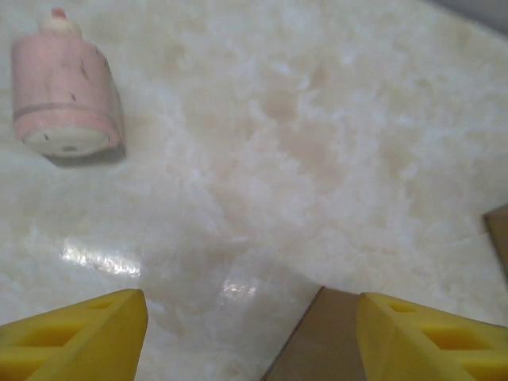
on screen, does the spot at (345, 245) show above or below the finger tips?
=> above
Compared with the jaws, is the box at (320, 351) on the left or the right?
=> right
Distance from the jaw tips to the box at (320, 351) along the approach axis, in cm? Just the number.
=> 7.3
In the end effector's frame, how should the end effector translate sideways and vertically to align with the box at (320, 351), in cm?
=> 4.7 to the right and 11.6 down
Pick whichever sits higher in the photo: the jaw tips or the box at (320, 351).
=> the jaw tips
